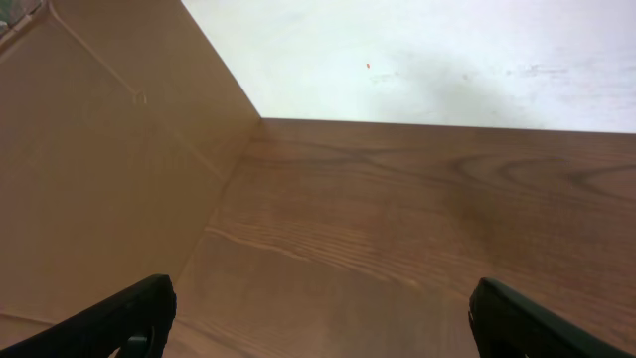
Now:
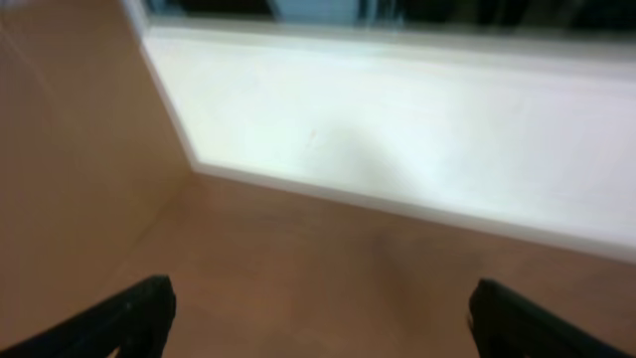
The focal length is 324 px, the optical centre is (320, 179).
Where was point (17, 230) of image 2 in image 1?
[121, 198]
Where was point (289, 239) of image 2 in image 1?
[361, 180]
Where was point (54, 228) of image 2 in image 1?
[149, 193]
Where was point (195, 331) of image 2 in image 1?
[282, 274]
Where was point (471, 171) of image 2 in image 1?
[575, 71]
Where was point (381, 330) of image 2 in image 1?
[468, 265]
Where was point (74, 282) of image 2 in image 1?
[176, 238]
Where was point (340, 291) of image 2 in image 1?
[419, 228]
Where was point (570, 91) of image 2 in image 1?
out of view
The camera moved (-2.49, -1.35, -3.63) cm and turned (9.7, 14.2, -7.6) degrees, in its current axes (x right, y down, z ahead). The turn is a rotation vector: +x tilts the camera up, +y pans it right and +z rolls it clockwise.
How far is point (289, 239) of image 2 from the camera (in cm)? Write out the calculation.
Same point in image 1: (361, 180)
Lens distortion: small
Without the rotation = (361, 180) rotated by (-9.7, -14.2, 7.6) degrees = (276, 236)
Disparity in x = 276 - 289 = -13 px
Pixels from centre = 276 - 320 = -44 px
Depth = (focal length * move right - pixels from centre * move ahead) / disparity = (324 * (-2.49) - (-44) * (-3.63)) / (-13) = (-806.76 - 159.72) / (-13) = -966.48 / (-13) = 74.3 cm
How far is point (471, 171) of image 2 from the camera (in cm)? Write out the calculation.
Same point in image 1: (575, 71)
Lens distortion: small
Without the rotation = (575, 71) rotated by (-9.7, -14.2, 7.6) degrees = (465, 164)
Disparity in y = 164 - 171 = -7 px, too small to triangulate
Depth: about 62.9 cm
